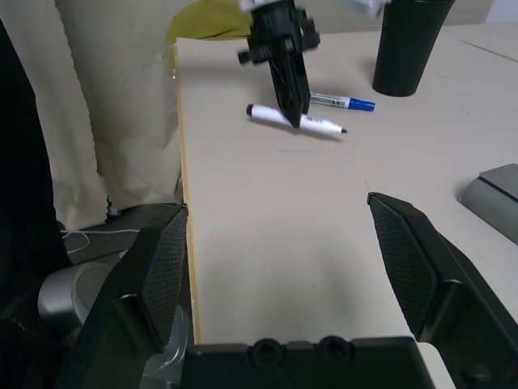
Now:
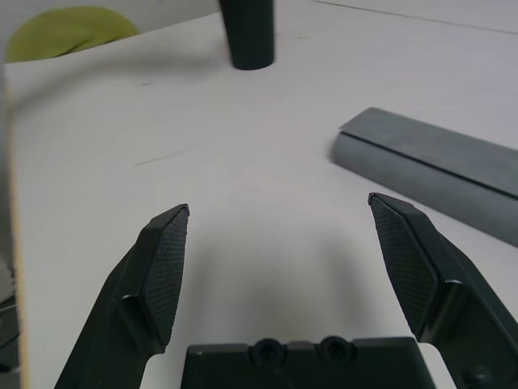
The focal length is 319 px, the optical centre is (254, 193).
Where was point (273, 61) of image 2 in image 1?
[413, 93]
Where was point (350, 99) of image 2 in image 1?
[484, 149]
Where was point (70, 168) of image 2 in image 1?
[225, 136]
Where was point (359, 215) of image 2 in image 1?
[475, 256]
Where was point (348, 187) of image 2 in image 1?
[468, 228]
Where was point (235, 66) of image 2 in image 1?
[374, 89]
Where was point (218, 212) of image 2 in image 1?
[346, 211]
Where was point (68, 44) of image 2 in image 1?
[218, 29]
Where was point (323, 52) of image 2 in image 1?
[464, 96]
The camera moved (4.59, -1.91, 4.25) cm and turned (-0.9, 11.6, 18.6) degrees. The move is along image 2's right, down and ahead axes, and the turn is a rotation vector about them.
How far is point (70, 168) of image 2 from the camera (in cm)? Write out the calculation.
Match in image 1: (225, 136)
Lens distortion: small
Corrected for the turn = (225, 136) rotated by (0.9, -11.6, -18.6) degrees = (140, 152)
Shift in x = 140 - 70 = 70 px
Pixels from centre = 140 - 254 = -114 px
Depth = (focal length · move right - pixels from centre · move ahead) / shift = (319 · 4.59 - (-114) · 4.25) / 70 = (1464.21 - (-484.5)) / 70 = 1948.71 / 70 = 27.8 cm
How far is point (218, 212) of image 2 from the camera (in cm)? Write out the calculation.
Match in image 1: (346, 211)
Lens distortion: small
Corrected for the turn = (346, 211) rotated by (0.9, -11.6, -18.6) degrees = (280, 186)
Shift in x = 280 - 218 = 62 px
Pixels from centre = 280 - 254 = 26 px
Depth = (focal length · move right - pixels from centre · move ahead) / shift = (319 · 4.59 - 26 · 4.25) / 62 = (1464.21 - 110.5) / 62 = 1353.71 / 62 = 21.8 cm
